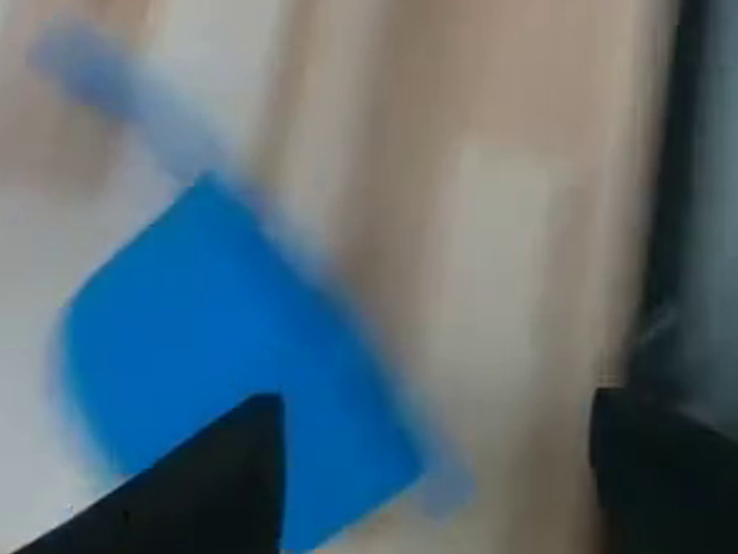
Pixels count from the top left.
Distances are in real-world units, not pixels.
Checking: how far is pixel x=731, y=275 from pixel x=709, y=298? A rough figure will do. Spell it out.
one centimetre
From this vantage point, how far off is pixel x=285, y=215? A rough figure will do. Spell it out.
twenty-three centimetres
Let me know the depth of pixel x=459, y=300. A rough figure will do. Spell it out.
twenty-three centimetres
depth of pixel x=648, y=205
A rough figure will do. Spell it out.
twenty-four centimetres
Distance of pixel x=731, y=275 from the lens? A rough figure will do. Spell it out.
twenty-four centimetres
